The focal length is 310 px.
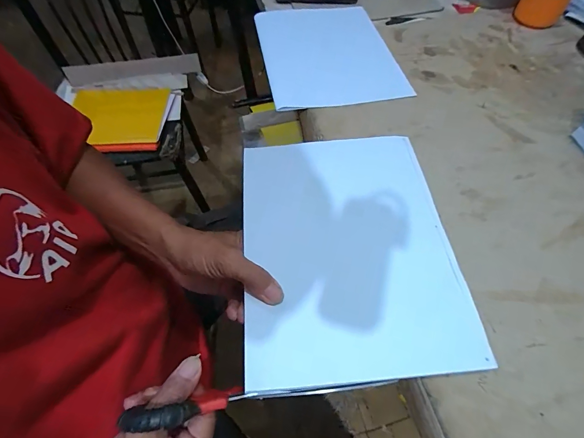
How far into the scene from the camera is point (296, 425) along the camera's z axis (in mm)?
883

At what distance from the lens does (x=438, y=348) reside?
272mm

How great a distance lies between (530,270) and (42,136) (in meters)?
0.506

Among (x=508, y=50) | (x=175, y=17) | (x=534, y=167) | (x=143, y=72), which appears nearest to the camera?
(x=534, y=167)

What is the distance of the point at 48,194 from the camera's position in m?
0.286

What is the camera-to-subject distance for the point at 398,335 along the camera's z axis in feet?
0.916

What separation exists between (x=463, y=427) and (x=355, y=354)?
100 millimetres

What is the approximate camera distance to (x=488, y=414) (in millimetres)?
259

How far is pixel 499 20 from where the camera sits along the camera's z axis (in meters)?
0.571

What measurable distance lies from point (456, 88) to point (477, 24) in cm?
19.9

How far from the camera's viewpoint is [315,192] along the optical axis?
375 millimetres

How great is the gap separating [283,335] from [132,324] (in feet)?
0.587

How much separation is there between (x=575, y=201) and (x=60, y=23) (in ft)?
3.792

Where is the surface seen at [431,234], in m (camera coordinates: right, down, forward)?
(0.150, 0.017, 0.335)

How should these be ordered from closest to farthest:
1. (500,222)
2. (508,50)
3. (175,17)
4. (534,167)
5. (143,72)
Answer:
(500,222)
(534,167)
(508,50)
(143,72)
(175,17)

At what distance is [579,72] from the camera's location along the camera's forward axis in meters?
0.480

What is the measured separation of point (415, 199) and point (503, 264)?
111mm

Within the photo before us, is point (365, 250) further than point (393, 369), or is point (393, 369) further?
point (365, 250)

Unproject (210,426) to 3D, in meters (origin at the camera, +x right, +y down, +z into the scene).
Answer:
(-0.074, 0.189, 0.284)

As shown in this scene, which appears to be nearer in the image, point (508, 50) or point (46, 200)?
point (46, 200)

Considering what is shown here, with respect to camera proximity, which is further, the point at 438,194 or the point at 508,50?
the point at 508,50

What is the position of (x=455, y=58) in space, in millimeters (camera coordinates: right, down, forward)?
(269, -263, 511)

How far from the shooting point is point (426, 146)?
0.425 metres
